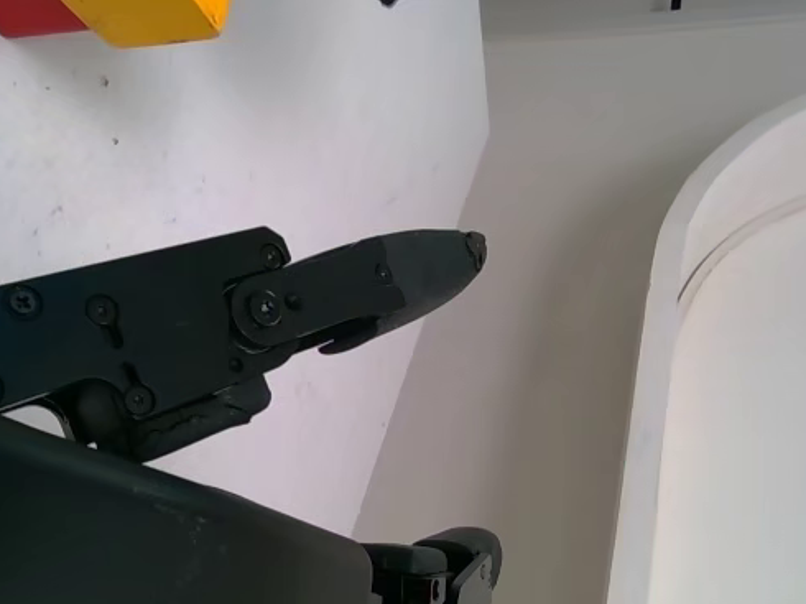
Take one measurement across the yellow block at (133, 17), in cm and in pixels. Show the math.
Actual size ≈ 4.9 cm
Opposite edges: (79, 17), (226, 17)
Size in the image = 226 − 79 = 147 px
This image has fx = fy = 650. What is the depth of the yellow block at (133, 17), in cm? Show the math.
Depth = focal length × actual size ÷ size in the image = 650 × 4.9 ÷ 147 = 21.7 cm
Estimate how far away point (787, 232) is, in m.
0.982
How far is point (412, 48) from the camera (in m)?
0.630
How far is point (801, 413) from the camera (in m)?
0.830
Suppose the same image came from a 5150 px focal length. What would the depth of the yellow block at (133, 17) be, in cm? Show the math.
Depth = focal length × actual size ÷ size in the image = 5150 × 4.9 ÷ 147 = 171.7 cm
